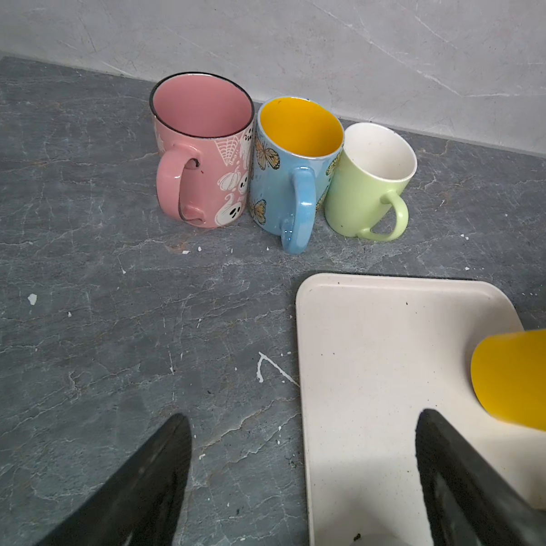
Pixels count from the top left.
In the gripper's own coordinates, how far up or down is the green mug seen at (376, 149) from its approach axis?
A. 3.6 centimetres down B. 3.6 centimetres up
B
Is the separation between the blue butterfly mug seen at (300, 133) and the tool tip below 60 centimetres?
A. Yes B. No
A
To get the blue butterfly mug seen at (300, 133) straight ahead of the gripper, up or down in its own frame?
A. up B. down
A
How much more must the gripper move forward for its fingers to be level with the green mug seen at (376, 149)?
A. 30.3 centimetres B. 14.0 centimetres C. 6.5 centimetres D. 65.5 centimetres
A
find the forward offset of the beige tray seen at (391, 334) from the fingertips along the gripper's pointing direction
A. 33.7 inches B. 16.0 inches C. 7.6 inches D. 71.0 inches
C
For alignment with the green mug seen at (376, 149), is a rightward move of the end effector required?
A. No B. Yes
B
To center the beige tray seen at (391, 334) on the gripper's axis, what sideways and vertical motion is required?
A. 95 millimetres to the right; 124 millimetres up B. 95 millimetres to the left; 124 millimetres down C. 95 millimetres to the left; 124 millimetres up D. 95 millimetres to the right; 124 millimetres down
D
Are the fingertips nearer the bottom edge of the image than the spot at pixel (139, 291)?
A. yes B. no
A
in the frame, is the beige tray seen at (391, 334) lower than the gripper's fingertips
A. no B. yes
A
